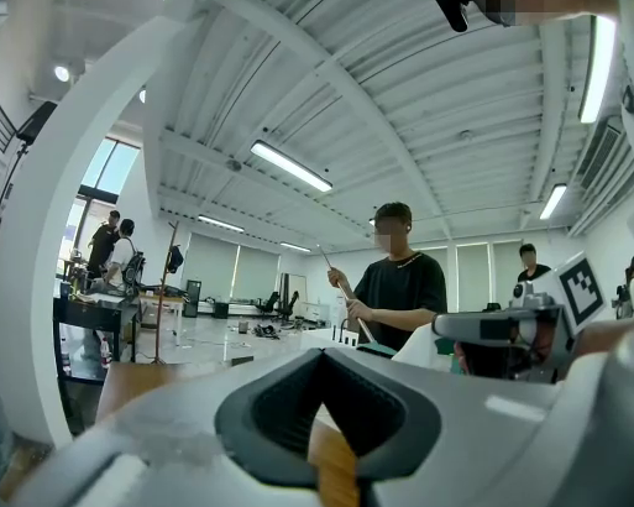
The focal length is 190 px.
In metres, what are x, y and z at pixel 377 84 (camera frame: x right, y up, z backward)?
(0.545, 1.511, -1.288)

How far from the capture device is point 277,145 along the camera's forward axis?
2.146m

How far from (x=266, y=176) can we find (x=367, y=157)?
1.524 m

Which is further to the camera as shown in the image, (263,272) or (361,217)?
(263,272)

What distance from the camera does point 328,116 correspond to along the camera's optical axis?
66.89 inches

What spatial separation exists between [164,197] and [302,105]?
3597mm

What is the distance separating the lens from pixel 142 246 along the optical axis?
394.6 cm

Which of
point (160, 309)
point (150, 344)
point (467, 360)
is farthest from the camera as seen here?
point (150, 344)

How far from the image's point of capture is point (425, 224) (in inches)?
149.18

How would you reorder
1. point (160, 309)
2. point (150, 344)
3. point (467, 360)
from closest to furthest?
point (467, 360) → point (160, 309) → point (150, 344)

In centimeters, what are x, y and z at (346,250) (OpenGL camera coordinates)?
(83.4, 8.6, -519.0)

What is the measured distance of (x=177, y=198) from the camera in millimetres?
3405

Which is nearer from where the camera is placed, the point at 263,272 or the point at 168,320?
the point at 168,320

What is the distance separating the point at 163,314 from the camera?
151.90 inches

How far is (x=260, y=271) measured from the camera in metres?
4.968

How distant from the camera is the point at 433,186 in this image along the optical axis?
258.6 cm

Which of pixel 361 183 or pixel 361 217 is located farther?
pixel 361 217

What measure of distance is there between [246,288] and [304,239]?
2085 mm

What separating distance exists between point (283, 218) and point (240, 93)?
121.97 inches

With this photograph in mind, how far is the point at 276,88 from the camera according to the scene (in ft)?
4.665

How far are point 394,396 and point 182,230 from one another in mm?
5775

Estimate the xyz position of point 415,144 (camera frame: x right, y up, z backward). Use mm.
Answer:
(1174, 1298, -1880)

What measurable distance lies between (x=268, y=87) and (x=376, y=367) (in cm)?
217.1
